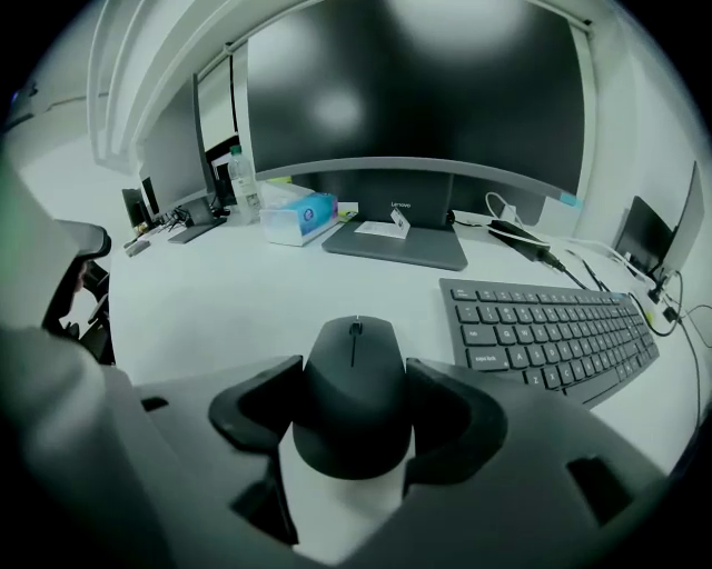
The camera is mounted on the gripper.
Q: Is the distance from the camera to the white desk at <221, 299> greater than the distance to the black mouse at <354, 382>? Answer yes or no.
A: yes
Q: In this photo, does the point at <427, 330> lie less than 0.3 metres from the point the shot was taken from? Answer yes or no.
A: yes
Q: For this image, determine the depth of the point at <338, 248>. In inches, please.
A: 9.6
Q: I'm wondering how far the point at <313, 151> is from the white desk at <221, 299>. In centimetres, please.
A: 24.5
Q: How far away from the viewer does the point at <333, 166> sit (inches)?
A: 8.6
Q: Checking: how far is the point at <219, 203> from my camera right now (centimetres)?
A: 57.6
